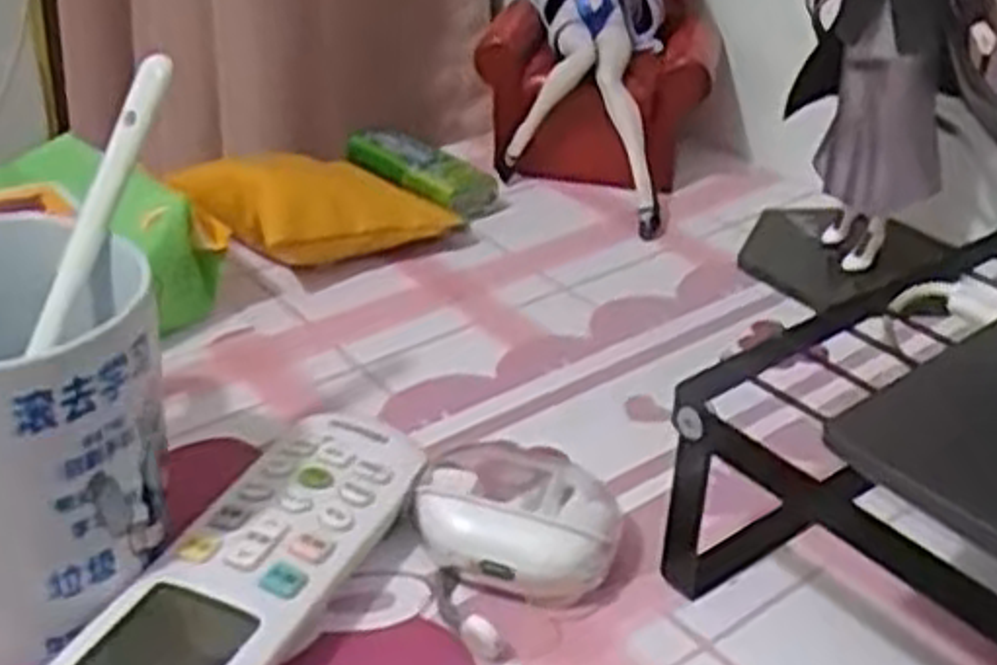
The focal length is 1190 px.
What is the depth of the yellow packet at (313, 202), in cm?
50.2
